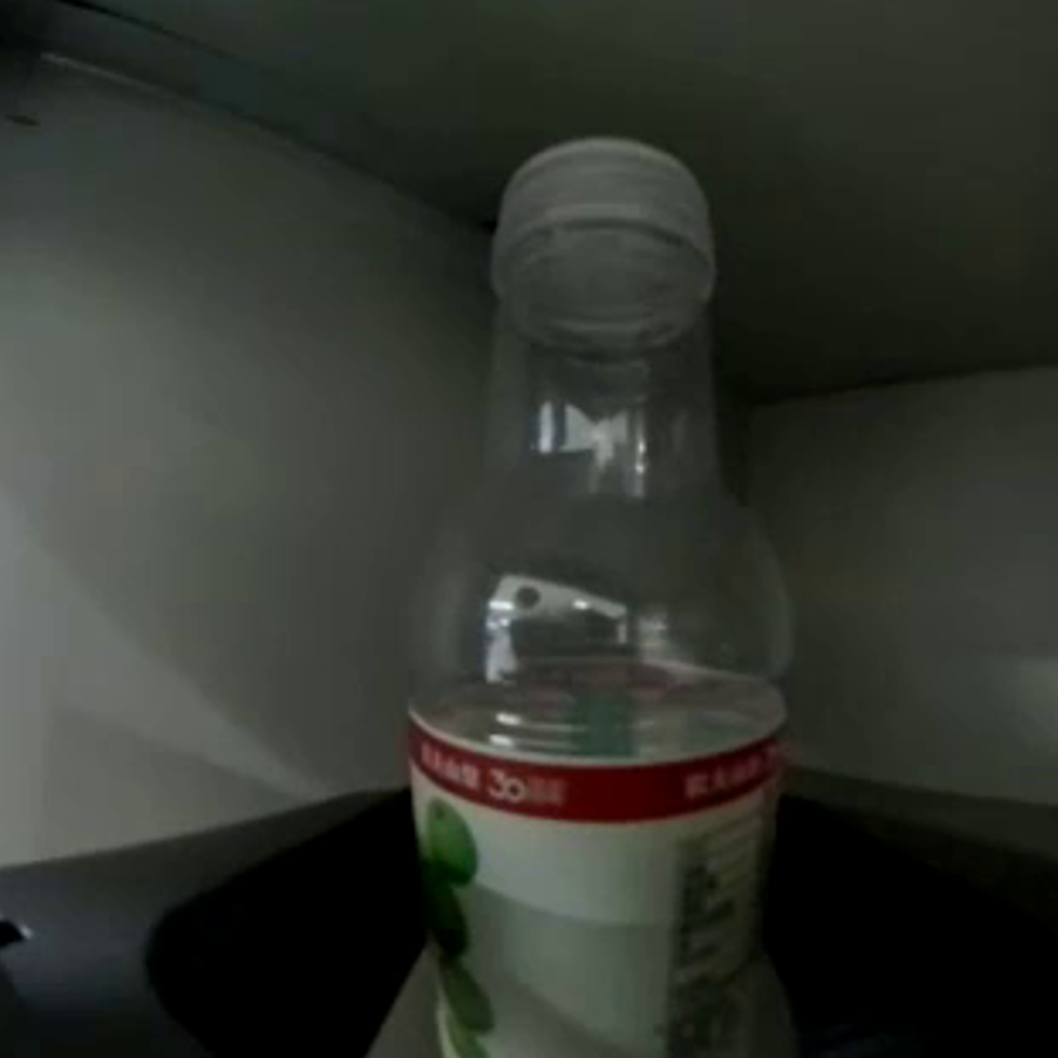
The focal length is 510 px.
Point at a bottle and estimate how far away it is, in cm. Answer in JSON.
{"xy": [603, 610], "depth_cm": 6.5}
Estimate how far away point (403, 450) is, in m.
0.129
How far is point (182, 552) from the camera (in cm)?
8.7
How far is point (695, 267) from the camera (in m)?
0.079
